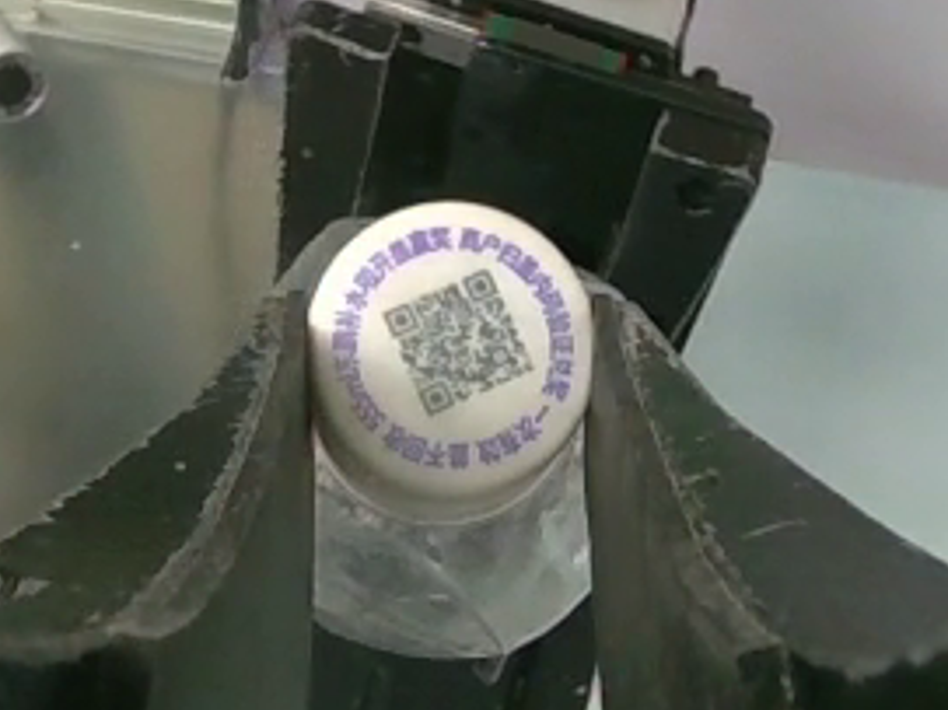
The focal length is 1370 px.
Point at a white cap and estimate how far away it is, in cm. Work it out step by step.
Location: (446, 313)
Edges: (449, 204), (449, 519)
Span in the image = 519 - 204 = 315 px
Actual span: about 3.0 cm
Distance from the camera = focal length * actual span / span in the image = 1370 * 3.0 / 315 = 13.0 cm
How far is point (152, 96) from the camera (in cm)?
93.2
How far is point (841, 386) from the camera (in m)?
0.735
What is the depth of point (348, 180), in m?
0.280
